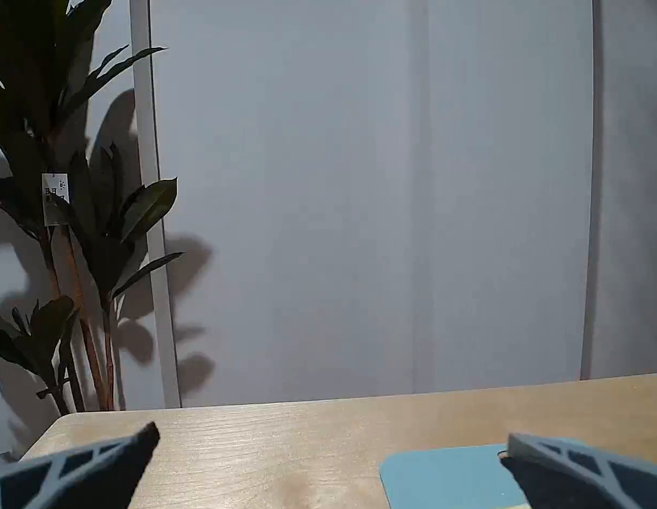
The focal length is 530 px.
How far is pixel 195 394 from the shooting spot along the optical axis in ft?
5.659

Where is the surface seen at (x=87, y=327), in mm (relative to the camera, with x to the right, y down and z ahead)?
(-639, 186, 1352)

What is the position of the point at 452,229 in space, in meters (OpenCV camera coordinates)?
(0.357, -0.077, 1.513)

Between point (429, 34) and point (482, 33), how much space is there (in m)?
0.151

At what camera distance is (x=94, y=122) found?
4.567 ft

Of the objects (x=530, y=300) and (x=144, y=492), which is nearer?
(x=144, y=492)

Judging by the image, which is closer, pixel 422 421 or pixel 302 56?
pixel 422 421

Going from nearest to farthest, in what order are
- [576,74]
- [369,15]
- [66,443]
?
1. [66,443]
2. [576,74]
3. [369,15]

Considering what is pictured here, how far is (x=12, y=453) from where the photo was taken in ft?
4.893

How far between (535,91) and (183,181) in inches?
42.42

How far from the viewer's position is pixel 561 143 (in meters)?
1.502

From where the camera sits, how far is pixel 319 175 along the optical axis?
1654mm

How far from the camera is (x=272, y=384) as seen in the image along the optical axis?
68.39 inches

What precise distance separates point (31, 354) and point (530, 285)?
4.494 feet

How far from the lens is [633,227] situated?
175.1 cm

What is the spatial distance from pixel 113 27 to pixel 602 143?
1.539 meters

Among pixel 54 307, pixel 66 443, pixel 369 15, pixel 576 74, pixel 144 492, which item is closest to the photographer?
pixel 144 492

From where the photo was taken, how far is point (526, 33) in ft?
4.782

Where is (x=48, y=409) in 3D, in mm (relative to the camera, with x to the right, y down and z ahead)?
(-834, 451, 1478)

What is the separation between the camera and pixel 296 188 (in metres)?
1.654

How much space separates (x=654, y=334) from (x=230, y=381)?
1.536 meters

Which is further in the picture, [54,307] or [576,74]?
[576,74]

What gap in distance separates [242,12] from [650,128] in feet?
4.579
